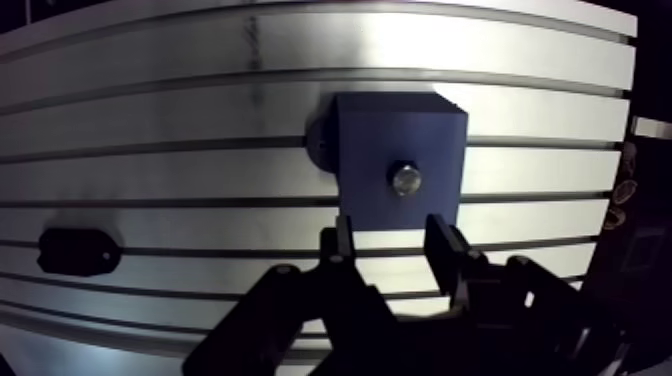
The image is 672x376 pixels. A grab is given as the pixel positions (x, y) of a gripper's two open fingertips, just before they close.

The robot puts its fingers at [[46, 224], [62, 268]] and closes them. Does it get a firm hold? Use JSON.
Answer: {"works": true}

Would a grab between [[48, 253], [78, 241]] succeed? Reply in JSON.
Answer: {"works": false, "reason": "slips"}

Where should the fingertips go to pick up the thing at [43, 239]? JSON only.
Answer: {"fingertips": [[62, 217], [95, 284]]}

